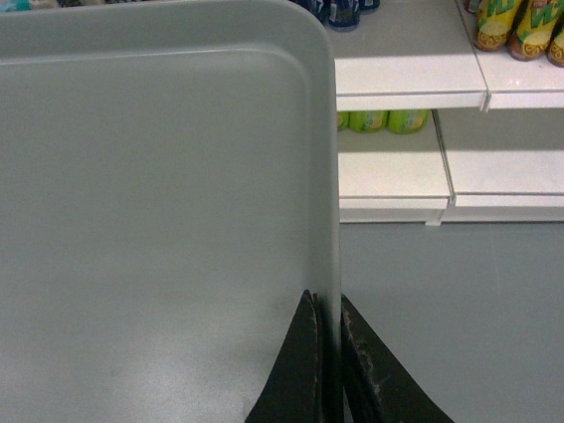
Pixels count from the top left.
[request] How far does the spot at x=117, y=164 lie from the point of view of this shot? Give it in millimetres. Reply in plain English.
[reply] The depth at the spot at x=117, y=164 is 131 millimeters.
[request] How far does the spot at x=270, y=403 lie from the point of view of this shot? Give it in millimetres. Reply in plain English.
[reply] The depth at the spot at x=270, y=403 is 64 millimeters.
[request] How far does the spot at x=126, y=240 lie from the point of view of this shot? Give it in millimetres. Reply in plain English.
[reply] The depth at the spot at x=126, y=240 is 116 millimeters.
[request] How far does the spot at x=133, y=95 lie from the point of view of this shot? Give it in millimetres. Reply in plain English.
[reply] The depth at the spot at x=133, y=95 is 146 millimeters.
[request] How far does the spot at x=14, y=204 lie from the point of view of this shot? Give it in millimetres. Reply in plain English.
[reply] The depth at the spot at x=14, y=204 is 128 millimeters.
